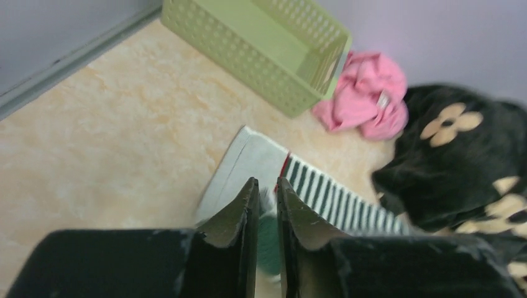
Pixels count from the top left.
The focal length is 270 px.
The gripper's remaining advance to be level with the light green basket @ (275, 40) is 0.426 meters.
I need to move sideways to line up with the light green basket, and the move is 0.014 meters to the right.
